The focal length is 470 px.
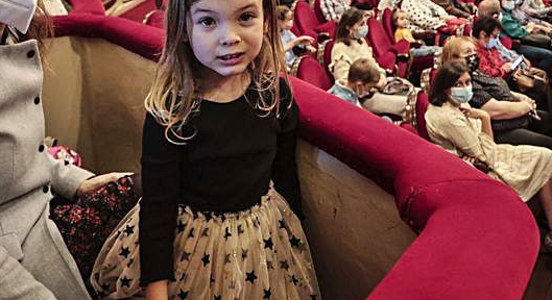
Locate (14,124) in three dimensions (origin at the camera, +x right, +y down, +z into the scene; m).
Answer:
(-0.48, -0.05, 0.81)

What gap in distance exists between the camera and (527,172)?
8.30 feet

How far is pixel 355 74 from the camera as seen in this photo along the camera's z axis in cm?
300

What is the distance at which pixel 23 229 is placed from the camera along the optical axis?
861mm

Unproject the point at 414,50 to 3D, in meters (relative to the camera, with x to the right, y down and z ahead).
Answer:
(1.30, -0.95, 4.57)

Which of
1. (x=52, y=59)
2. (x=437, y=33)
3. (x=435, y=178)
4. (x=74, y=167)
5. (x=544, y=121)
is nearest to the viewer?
(x=435, y=178)

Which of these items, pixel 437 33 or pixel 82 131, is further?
pixel 437 33

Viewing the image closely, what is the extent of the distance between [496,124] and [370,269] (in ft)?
8.47

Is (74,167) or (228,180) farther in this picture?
(74,167)

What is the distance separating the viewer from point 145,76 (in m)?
1.47

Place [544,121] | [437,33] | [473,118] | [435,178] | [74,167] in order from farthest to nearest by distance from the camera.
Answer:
[437,33], [544,121], [473,118], [74,167], [435,178]

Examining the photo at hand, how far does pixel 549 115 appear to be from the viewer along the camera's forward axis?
3614 millimetres

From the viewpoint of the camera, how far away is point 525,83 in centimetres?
399

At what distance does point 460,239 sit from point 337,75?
2.93 metres

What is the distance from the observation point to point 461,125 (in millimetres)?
2521

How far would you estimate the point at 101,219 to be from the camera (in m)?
1.08

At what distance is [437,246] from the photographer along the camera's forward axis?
0.63 m

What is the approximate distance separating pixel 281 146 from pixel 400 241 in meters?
0.32

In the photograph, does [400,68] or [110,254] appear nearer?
[110,254]

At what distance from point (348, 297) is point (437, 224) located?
486 mm

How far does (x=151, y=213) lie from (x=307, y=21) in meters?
4.06

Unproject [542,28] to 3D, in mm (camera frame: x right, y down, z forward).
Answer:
(3112, -1452, 5834)

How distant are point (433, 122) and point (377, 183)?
71.7 inches
